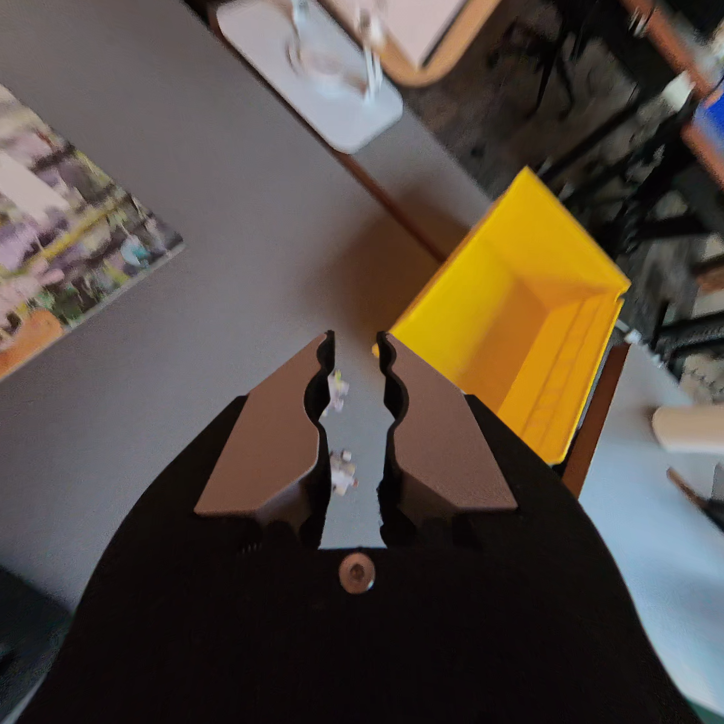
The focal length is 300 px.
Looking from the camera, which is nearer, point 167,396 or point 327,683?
point 327,683

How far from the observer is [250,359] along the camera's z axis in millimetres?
307

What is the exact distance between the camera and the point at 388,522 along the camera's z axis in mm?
322

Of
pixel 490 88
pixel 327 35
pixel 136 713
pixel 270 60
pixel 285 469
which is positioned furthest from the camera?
pixel 490 88

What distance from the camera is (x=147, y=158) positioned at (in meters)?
0.311

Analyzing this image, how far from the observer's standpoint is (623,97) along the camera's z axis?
2.407 metres

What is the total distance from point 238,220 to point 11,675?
1.288 feet

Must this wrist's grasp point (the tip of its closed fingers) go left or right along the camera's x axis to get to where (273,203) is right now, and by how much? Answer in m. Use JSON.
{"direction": "left", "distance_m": 0.101}

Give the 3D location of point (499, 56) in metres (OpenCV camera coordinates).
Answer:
(0.839, -1.868, 1.858)

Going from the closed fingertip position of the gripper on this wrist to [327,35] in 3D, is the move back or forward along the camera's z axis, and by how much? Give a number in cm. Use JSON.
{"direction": "forward", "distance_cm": 27.9}

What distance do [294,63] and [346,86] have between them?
0.236 feet

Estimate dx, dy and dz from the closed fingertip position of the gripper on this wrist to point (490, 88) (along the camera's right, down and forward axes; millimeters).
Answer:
(753, -1582, 1619)

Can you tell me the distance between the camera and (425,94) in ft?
5.114

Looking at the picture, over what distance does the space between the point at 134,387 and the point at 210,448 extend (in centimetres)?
24.8

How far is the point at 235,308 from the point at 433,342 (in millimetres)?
237

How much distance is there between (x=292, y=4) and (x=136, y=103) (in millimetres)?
284

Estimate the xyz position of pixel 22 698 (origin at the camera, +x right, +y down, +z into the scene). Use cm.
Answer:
(-22.3, 22.1, 19.9)

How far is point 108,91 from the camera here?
0.311 metres

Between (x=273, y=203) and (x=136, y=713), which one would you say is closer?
(x=136, y=713)

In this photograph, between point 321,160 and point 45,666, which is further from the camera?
point 321,160

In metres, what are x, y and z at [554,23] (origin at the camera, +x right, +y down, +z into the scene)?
(1.352, -2.381, 2.137)

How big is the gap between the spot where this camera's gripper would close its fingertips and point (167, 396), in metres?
0.217

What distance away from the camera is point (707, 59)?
928mm

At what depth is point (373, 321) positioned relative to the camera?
0.368 metres

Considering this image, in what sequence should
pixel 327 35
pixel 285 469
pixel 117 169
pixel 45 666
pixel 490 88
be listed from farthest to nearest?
pixel 490 88, pixel 327 35, pixel 117 169, pixel 45 666, pixel 285 469

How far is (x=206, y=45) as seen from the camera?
0.364 m
